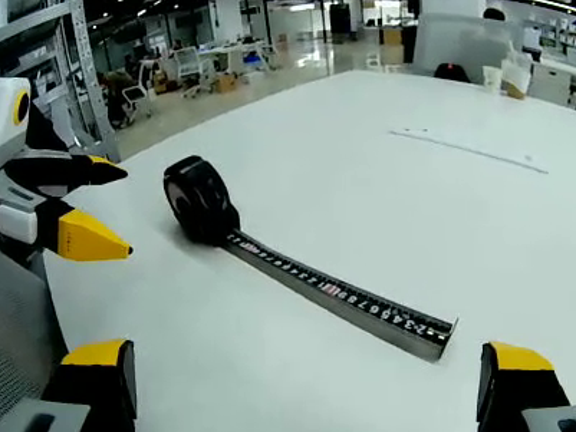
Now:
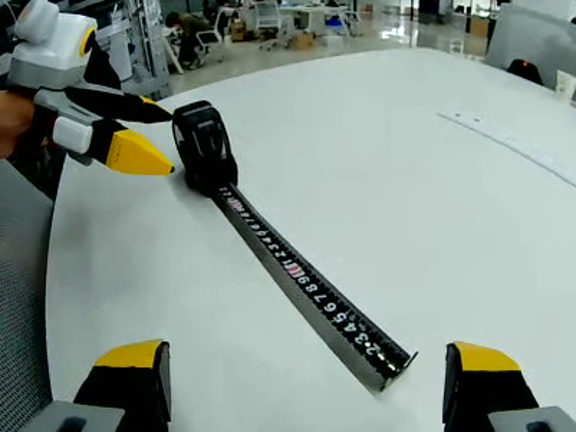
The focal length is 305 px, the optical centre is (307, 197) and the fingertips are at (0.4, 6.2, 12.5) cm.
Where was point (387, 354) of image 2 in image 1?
[434, 328]
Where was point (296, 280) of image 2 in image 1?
[337, 297]
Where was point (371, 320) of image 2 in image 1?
[410, 308]
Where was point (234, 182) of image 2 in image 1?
[238, 228]
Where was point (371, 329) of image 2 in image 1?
[413, 315]
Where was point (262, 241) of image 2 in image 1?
[290, 274]
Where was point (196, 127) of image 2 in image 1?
[197, 182]
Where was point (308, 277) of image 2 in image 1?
[345, 292]
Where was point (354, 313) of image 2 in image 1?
[395, 308]
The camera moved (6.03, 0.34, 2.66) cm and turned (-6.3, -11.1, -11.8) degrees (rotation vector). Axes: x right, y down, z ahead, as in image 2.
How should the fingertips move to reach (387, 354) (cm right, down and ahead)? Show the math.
Match in image 1: (434, 328)
Lens distortion: too large to triangulate
Depth by eye ≈ 15.2 cm
Right of the camera ≈ 4.5 cm
Down from the camera ≈ 8.9 cm
From the fingertips = (right, down, depth) - fingertips = (4.5, 8.9, 15.2) - (0.4, 6.2, 12.5) = (4.1, 2.7, 2.7) cm
Between the fingers? no
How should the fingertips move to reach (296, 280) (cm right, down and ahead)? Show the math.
Match in image 1: (337, 297)
Lens distortion: small
Without the rotation = (337, 297) rotated by (6.3, 11.1, 11.8) degrees = (378, 274)
Shift in x = 378 - 296 = 82 px
Pixels from centre = 378 - 307 = 71 px
Depth = (focal length * move right - pixels from centre * move ahead) / shift = (305 * 6.03 - 71 * 2.66) / 82 = (1839.15 - 188.86) / 82 = 1650.29 / 82 = 20.1 cm
Right of the camera ≈ -0.8 cm
Down from the camera ≈ 5.6 cm
From the fingertips = (right, down, depth) - fingertips = (-0.8, 5.6, 20.1) - (0.4, 6.2, 12.5) = (-1.2, -0.6, 7.6) cm
Between the fingers? no
